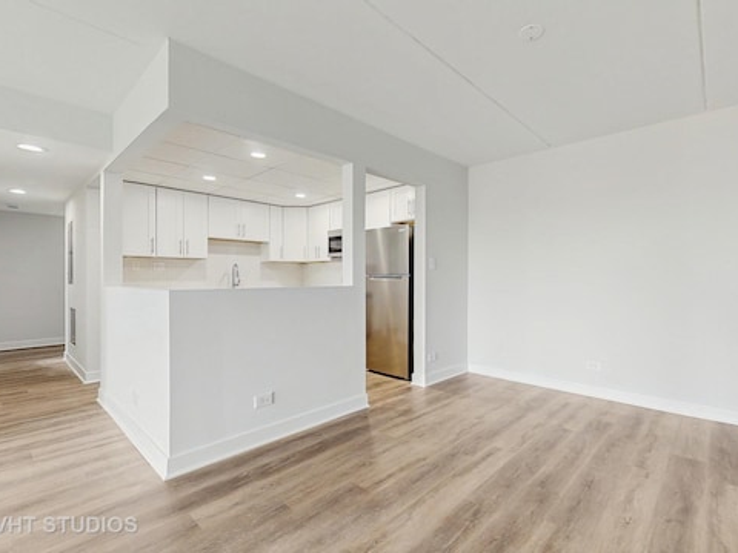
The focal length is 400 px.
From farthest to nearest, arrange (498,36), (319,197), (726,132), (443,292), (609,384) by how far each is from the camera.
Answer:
(319,197)
(443,292)
(609,384)
(726,132)
(498,36)

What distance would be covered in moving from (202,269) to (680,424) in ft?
18.9

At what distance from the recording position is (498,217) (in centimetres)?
445

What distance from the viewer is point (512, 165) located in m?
4.34

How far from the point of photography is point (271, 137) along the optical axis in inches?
115

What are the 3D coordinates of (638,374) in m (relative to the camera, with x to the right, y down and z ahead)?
(2.48, 0.89, 3.38)

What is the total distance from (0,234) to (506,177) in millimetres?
8014

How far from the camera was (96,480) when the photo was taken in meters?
2.48

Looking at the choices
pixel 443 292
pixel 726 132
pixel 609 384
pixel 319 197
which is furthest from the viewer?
pixel 319 197

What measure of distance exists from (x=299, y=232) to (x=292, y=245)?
0.70 ft

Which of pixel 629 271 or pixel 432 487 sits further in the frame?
pixel 629 271

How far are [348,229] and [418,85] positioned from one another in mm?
1282

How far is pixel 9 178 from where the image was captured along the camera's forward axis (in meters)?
4.61

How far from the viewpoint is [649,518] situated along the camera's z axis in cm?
181

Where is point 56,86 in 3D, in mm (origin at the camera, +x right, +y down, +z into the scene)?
(-2175, -1338, 3050)

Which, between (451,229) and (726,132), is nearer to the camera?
(726,132)

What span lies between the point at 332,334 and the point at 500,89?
2293 millimetres

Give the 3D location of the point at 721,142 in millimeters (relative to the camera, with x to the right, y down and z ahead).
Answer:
(2857, -1089, 2913)

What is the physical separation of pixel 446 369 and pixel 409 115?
9.00ft

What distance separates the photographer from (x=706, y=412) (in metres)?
2.99

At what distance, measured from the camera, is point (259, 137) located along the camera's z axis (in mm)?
2869

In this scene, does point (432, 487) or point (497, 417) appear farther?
point (497, 417)

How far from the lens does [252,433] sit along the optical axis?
110 inches
